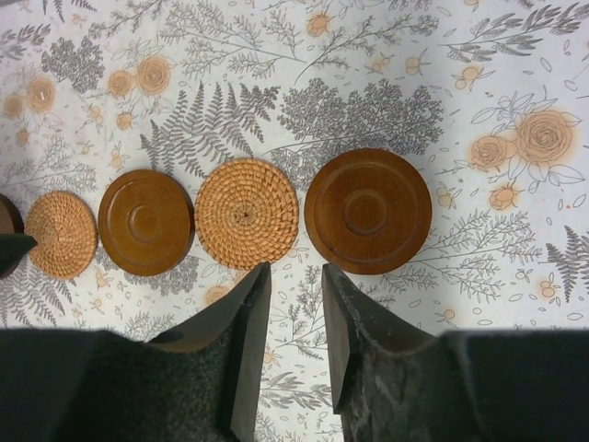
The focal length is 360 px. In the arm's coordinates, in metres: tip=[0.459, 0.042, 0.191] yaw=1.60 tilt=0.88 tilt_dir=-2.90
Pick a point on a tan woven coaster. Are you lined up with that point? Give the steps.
Tan woven coaster: pixel (246, 214)
Spot straight below the gripper: (346, 243)
Error right in the image: about -0.095 m
Error up in the image: about 0.026 m
Image right, in the arm's axes = (cos(yaw), sin(yaw)) = (cos(1.60), sin(1.60)) = (-0.029, 1.000)
Image up, in the arm's axes = (-sin(yaw), cos(yaw)) = (-1.000, -0.029)
Move = error right * image right + error up * image up = -0.095 * (-0.029, 1.000) + 0.026 * (-1.000, -0.029) = (-0.023, -0.096) m
Target = tip + move = (0.459, 0.042) + (-0.023, -0.096) = (0.436, -0.054) m
Length of the move = sqrt((-0.023)^2 + (-0.096)^2) = 0.099 m
Lined up (within 0.02 m)? 0.099 >= 0.02, so no
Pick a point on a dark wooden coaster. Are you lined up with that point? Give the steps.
Dark wooden coaster: pixel (11, 220)
Spot straight below the gripper: (346, 243)
Error right in the image: about -0.378 m
Error up in the image: about 0.020 m
Image right, in the arm's axes = (cos(yaw), sin(yaw)) = (cos(1.60), sin(1.60)) = (-0.029, 1.000)
Image up, in the arm's axes = (-sin(yaw), cos(yaw)) = (-1.000, -0.029)
Move = error right * image right + error up * image up = -0.378 * (-0.029, 1.000) + 0.020 * (-1.000, -0.029) = (-0.009, -0.379) m
Target = tip + move = (0.459, 0.042) + (-0.009, -0.379) = (0.450, -0.337) m
Length of the move = sqrt((-0.009)^2 + (-0.379)^2) = 0.379 m
Lined up (within 0.02 m)? 0.379 >= 0.02, so no
